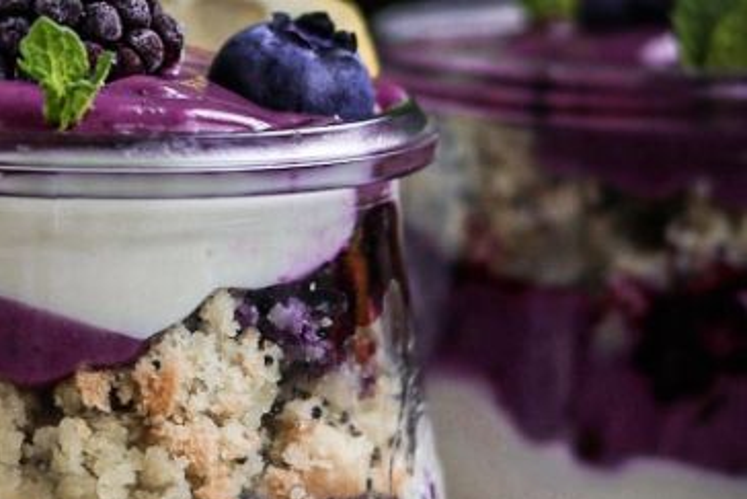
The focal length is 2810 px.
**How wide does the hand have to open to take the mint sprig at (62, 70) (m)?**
0.011 m.

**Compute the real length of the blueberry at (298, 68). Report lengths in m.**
0.017 m.

